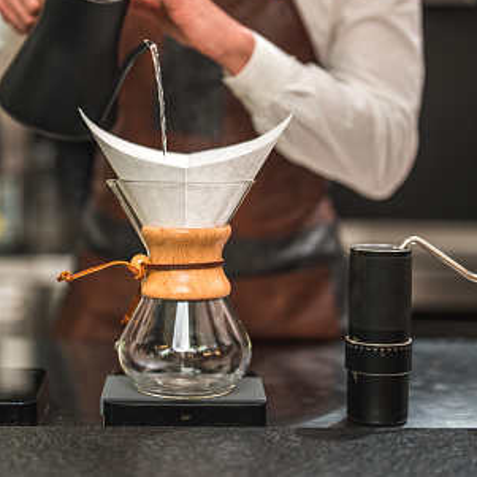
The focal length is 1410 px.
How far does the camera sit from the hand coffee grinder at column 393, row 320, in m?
It's about 1.385 meters away.
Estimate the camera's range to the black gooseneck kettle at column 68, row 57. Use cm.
Its depth is about 160.8 centimeters.
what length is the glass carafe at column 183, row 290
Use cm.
Probably 20.7 centimeters.
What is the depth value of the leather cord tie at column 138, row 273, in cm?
Its depth is about 137.7 centimeters.
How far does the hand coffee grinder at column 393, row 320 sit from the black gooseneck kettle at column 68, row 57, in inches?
My estimate is 19.5 inches.
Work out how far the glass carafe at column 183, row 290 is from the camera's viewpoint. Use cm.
Roughly 135.0 centimeters from the viewpoint.
